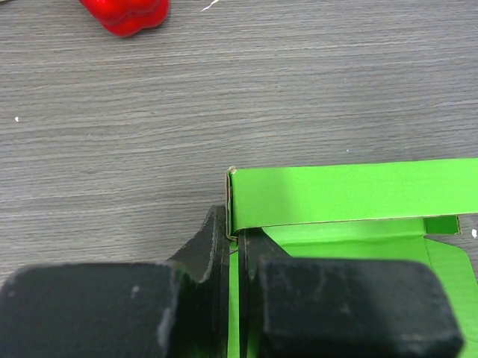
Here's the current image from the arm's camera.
[request] how far till the fingertips are even with the pepper at <125, 14>
a) 6.5 cm
b) 32.5 cm
c) 11.1 cm
d) 19.0 cm
[reply] c
[request] The gripper must shift which way to line up with the pepper at <125, 14>, left or right?
a) right
b) left
[reply] b
